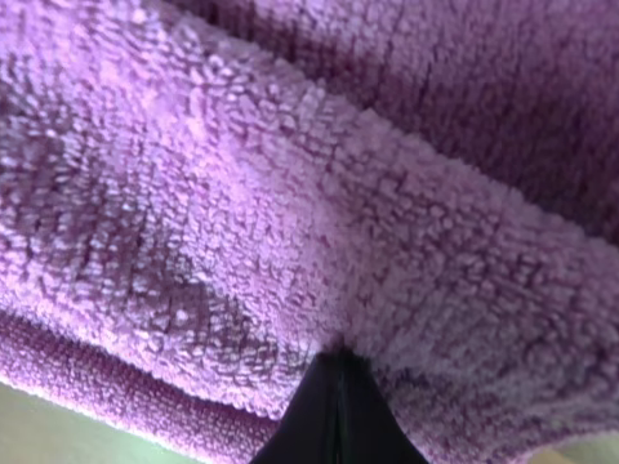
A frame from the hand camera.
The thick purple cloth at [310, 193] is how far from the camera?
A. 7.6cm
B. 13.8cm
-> A
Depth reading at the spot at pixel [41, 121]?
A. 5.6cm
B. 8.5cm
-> B
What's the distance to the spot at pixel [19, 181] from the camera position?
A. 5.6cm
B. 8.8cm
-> B
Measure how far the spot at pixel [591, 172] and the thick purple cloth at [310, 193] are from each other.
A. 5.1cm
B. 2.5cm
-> A
